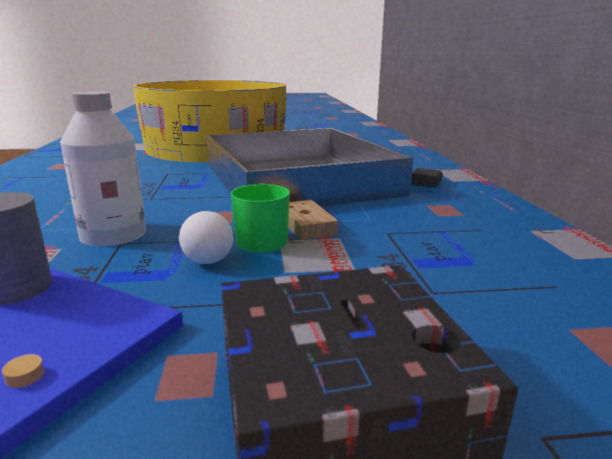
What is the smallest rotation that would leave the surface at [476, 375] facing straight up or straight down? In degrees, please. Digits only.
0
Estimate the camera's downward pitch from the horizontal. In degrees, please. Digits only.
22
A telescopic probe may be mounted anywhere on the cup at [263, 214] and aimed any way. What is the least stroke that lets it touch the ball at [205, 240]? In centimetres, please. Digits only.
1
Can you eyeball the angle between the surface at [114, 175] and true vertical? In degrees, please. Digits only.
0
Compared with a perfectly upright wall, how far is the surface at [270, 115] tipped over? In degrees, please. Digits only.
3
